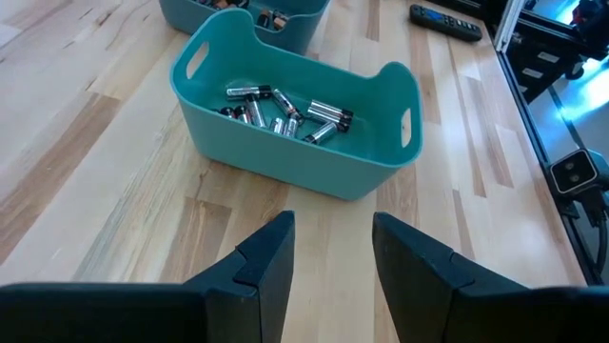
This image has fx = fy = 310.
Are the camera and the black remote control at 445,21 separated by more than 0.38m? yes
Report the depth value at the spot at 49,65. about 0.303m
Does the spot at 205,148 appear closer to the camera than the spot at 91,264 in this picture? no
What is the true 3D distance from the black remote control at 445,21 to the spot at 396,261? about 0.588m
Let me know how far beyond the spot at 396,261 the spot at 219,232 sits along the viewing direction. about 0.168m
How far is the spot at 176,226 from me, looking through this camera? about 0.246m
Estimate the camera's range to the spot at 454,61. about 0.504m
